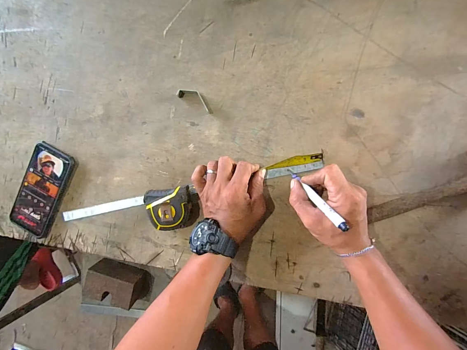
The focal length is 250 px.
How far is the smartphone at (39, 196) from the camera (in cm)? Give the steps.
Edges: (58, 149), (25, 230)
Real span across the line of sight ≈ 16.4 cm
Span in the image = √((58 - 25)² + (230 - 149)²) = 87 px
Depth = focal length · real span / span in the image = 250 · 16.4 / 87 = 47.1 cm
